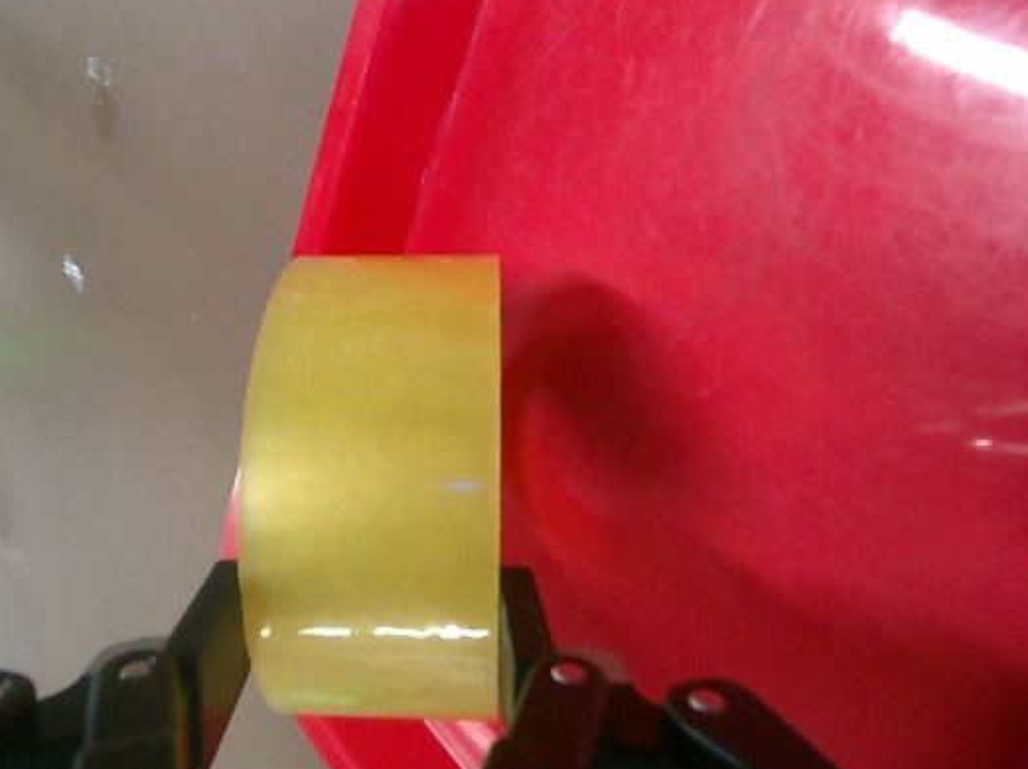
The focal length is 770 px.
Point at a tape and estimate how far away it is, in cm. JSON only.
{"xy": [371, 484], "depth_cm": 14.0}
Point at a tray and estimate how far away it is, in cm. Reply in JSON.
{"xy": [740, 247], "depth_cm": 18.2}
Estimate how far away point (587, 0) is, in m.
0.21
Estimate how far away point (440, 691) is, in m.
0.14
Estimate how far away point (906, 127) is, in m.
0.15
